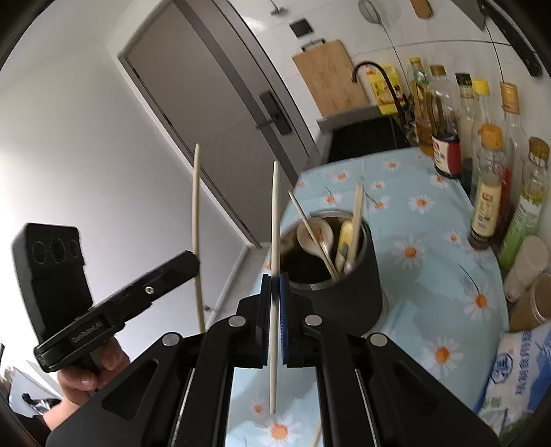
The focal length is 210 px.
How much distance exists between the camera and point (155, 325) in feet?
3.781

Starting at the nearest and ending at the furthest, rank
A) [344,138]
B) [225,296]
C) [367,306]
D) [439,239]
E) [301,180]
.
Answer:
[367,306]
[439,239]
[301,180]
[344,138]
[225,296]

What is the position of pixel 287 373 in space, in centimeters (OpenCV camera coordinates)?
(2.1, 22.1, 26.5)

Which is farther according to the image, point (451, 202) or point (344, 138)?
point (344, 138)

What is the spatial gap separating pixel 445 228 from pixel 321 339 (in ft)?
1.228

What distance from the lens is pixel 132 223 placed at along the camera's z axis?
1.137 m

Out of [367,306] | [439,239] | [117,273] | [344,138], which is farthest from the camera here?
[117,273]

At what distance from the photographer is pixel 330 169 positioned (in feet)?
2.104

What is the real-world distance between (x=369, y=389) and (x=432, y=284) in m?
0.290

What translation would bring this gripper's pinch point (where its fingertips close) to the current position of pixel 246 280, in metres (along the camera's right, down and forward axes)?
(-0.233, 0.415, 1.656)

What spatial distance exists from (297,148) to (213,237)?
3.291 feet

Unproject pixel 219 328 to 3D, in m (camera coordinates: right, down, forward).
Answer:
(-0.020, 0.038, 0.072)

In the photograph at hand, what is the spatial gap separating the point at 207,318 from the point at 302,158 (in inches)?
54.37

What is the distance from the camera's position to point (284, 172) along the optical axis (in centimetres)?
135.2

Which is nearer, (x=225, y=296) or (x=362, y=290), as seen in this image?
(x=362, y=290)

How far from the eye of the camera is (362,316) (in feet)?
0.701

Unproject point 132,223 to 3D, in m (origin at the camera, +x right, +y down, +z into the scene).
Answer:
(-0.903, -0.029, 1.137)

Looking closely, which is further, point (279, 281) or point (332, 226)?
point (332, 226)

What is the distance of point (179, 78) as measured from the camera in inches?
39.47

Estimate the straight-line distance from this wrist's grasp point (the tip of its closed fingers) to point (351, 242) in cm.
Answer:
11.5

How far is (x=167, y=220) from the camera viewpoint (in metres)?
1.377

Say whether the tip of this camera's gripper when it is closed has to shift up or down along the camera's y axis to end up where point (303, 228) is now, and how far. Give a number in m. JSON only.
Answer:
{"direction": "up", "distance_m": 0.037}

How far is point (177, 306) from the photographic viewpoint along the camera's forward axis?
133.2cm

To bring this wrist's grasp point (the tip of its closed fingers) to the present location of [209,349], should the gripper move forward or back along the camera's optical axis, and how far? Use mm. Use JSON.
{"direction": "back", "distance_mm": 69}

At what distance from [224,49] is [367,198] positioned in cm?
110.2

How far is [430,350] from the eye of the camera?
0.183 m

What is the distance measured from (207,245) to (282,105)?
1.187 metres
